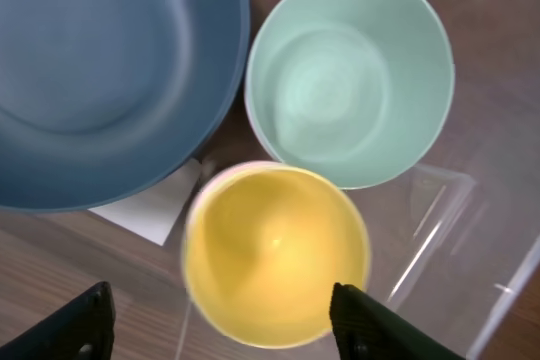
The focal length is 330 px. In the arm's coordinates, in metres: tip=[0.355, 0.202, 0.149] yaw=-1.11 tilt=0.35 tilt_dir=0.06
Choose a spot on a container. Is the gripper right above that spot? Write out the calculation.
Container: at (474, 230)
Where the gripper would land: (202, 201)
Offset right in the image ≈ 0.238 m
Offset up in the image ≈ -0.030 m
Image right, in the arm's axes = (cos(yaw), sin(yaw)) = (cos(-1.11), sin(-1.11)) = (0.445, -0.896)
Image up, in the arm's axes = (-sin(yaw), cos(yaw)) = (0.896, 0.445)
Move = offset right × image right + offset up × image up = 0.238 × (0.445, -0.896) + (-0.030) × (0.896, 0.445) = (0.079, -0.227) m
Target = tip + move = (0.355, 0.202) + (0.079, -0.227) = (0.434, -0.025) m
Length of the move = √(0.079² + (-0.227)²) = 0.240 m
Lined up (within 0.02 m)? 0.240 ≥ 0.02, so no
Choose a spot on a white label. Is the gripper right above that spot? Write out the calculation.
White label: at (149, 204)
Where the gripper would land: (202, 201)
Offset right in the image ≈ -0.040 m
Offset up in the image ≈ -0.001 m
Image right, in the arm's axes = (cos(yaw), sin(yaw)) = (cos(-1.11), sin(-1.11)) = (0.445, -0.896)
Image up, in the arm's axes = (-sin(yaw), cos(yaw)) = (0.896, 0.445)
Move = offset right × image right + offset up × image up = -0.040 × (0.445, -0.896) + (-0.001) × (0.896, 0.445) = (-0.019, 0.035) m
Target = tip + move = (0.355, 0.202) + (-0.019, 0.035) = (0.336, 0.237) m
Length of the move = √((-0.019)² + 0.035²) = 0.040 m
Lined up (within 0.02 m)? 0.040 ≥ 0.02, so no
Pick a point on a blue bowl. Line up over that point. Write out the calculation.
Blue bowl: at (64, 90)
Where the gripper would land: (202, 201)
Offset right in the image ≈ -0.089 m
Offset up in the image ≈ 0.079 m
Image right, in the arm's axes = (cos(yaw), sin(yaw)) = (cos(-1.11), sin(-1.11)) = (0.445, -0.896)
Image up, in the arm's axes = (-sin(yaw), cos(yaw)) = (0.896, 0.445)
Move = offset right × image right + offset up × image up = -0.089 × (0.445, -0.896) + 0.079 × (0.896, 0.445) = (0.031, 0.115) m
Target = tip + move = (0.355, 0.202) + (0.031, 0.115) = (0.386, 0.317) m
Length of the move = √(0.031² + 0.115²) = 0.119 m
Lined up before the move (within 0.02 m)? 0.119 ≥ 0.02, so no
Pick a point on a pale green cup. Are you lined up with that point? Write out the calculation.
Pale green cup: at (348, 90)
Where the gripper would land: (202, 201)
Offset right in the image ≈ 0.101 m
Offset up in the image ≈ 0.083 m
Image right, in the arm's axes = (cos(yaw), sin(yaw)) = (cos(-1.11), sin(-1.11)) = (0.445, -0.896)
Image up, in the arm's axes = (-sin(yaw), cos(yaw)) = (0.896, 0.445)
Move = offset right × image right + offset up × image up = 0.101 × (0.445, -0.896) + 0.083 × (0.896, 0.445) = (0.119, -0.054) m
Target = tip + move = (0.355, 0.202) + (0.119, -0.054) = (0.474, 0.148) m
Length of the move = √(0.119² + (-0.054)²) = 0.131 m
Lined up (within 0.02 m)? 0.131 ≥ 0.02, so no
